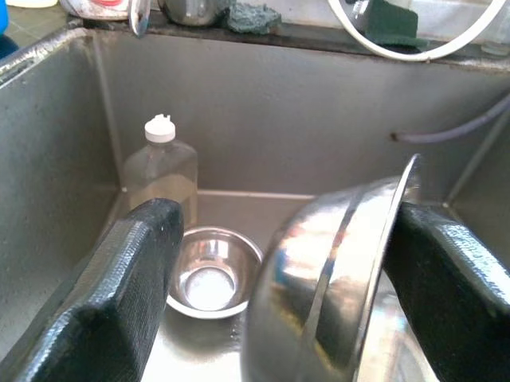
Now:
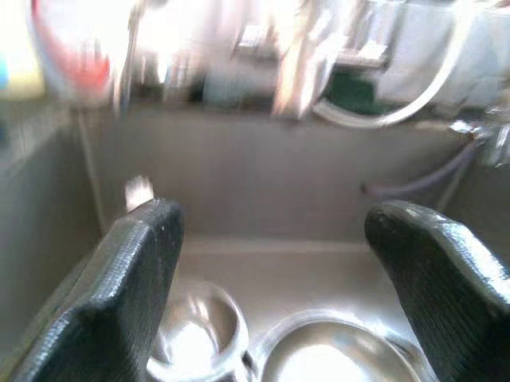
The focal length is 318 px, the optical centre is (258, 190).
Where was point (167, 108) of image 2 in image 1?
[189, 31]
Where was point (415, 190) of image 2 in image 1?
[451, 138]
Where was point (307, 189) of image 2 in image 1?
[334, 132]
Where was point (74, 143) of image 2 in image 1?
[88, 65]
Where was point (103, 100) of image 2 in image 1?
[120, 18]
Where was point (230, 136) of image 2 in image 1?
[256, 66]
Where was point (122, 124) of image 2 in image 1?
[139, 47]
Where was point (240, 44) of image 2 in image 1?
out of view
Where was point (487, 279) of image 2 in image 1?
on the gripper
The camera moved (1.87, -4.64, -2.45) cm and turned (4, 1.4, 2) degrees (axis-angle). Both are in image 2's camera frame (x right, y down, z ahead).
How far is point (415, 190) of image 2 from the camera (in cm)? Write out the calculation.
In image 1: (451, 138)
Lens distortion: small
With the camera's turn undone = (451, 138) rotated by (-4, -1.4, -2) degrees = (437, 155)
Shift in y = 155 - 190 = -35 px
Pixels from centre = 155 - 190 = -35 px
Depth = (focal length * move down - pixels from centre * move ahead) / shift = (318 * (-4.64) - (-35) * (-2.45)) / (-35) = (-1475.52 - 85.75) / (-35) = -1561.27 / (-35) = 44.6 cm
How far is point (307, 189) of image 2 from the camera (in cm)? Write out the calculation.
In image 1: (334, 132)
Lens distortion: small
With the camera's turn undone = (334, 132) rotated by (-4, -1.4, -2) degrees = (323, 153)
Shift in y = 153 - 189 = -36 px
Pixels from centre = 153 - 190 = -37 px
Depth = (focal length * move down - pixels from centre * move ahead) / shift = (318 * (-4.64) - (-37) * (-2.45)) / (-36) = (-1475.52 - 90.65) / (-36) = -1566.17 / (-36) = 43.5 cm
